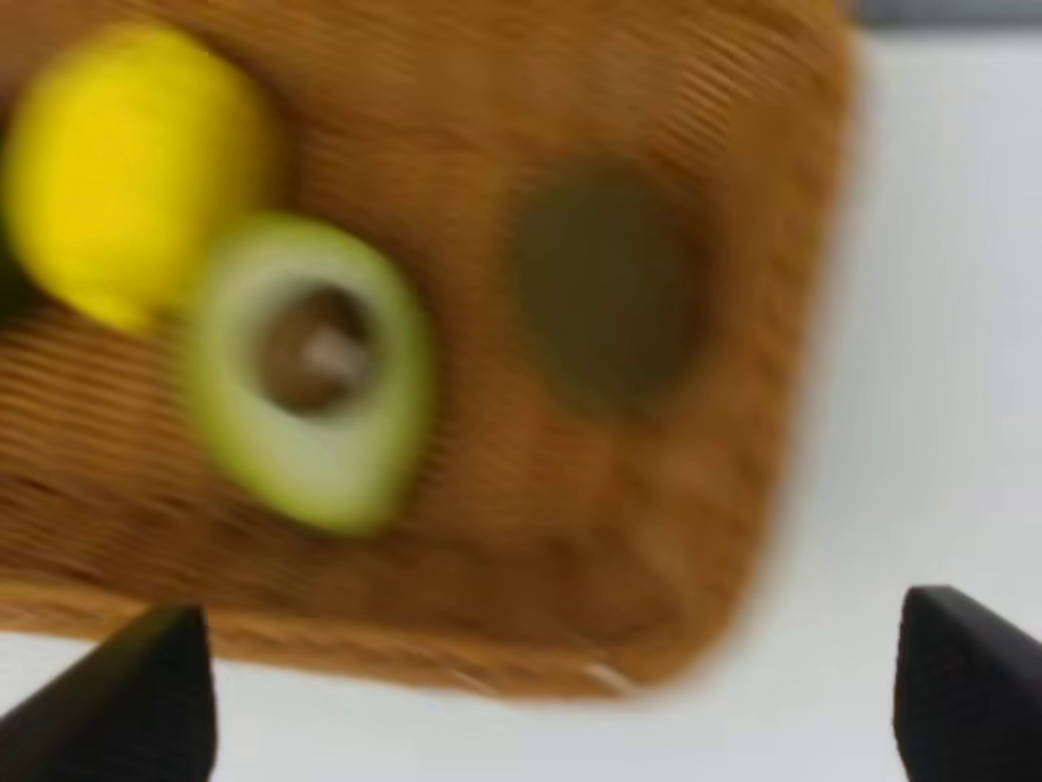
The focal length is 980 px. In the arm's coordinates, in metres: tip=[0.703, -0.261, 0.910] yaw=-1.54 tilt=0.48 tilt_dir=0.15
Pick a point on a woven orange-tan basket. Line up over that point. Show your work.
Woven orange-tan basket: pixel (570, 553)
Where the gripper would land: (566, 552)
Offset right in the image ≈ 0.001 m
Offset up in the image ≈ 0.000 m
Image right, in the arm's axes = (cos(yaw), sin(yaw)) = (cos(-1.54), sin(-1.54)) = (0.031, -1.000)
Image up, in the arm's axes = (-sin(yaw), cos(yaw)) = (1.000, 0.031)
Move = offset right * image right + offset up * image up = 0.001 * (0.031, -1.000) + 0.000 * (1.000, 0.031) = (0.000, -0.001) m
Goal = tip + move = (0.703, -0.261) + (0.000, -0.001) = (0.703, -0.262) m
Distance to move = sqrt(0.000^2 + (-0.001)^2) = 0.001 m
Lined up to begin with (within 0.02 m)? 0.001 < 0.02, so yes
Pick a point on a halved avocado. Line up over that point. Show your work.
Halved avocado: pixel (310, 354)
Where the gripper would land: (566, 552)
Offset right in the image ≈ -0.068 m
Offset up in the image ≈ 0.055 m
Image right, in the arm's axes = (cos(yaw), sin(yaw)) = (cos(-1.54), sin(-1.54)) = (0.031, -1.000)
Image up, in the arm's axes = (-sin(yaw), cos(yaw)) = (1.000, 0.031)
Move = offset right * image right + offset up * image up = -0.068 * (0.031, -1.000) + 0.055 * (1.000, 0.031) = (0.053, 0.070) m
Goal = tip + move = (0.703, -0.261) + (0.053, 0.070) = (0.756, -0.191) m
Distance to move = sqrt(0.053^2 + 0.070^2) = 0.088 m
Lined up to begin with (within 0.02 m)? 0.088 >= 0.02, so no
